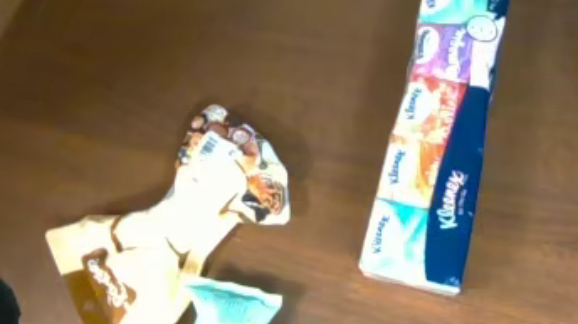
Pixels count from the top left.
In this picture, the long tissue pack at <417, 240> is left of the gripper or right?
Right
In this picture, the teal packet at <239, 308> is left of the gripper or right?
Left
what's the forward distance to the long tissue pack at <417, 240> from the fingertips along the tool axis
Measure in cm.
24.4 cm
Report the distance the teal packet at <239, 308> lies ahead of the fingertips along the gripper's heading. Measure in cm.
24.8 cm
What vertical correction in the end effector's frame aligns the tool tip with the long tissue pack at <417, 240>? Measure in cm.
Down by 18.3 cm
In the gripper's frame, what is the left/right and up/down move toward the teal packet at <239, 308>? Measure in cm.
Left by 6.7 cm, down by 25.3 cm
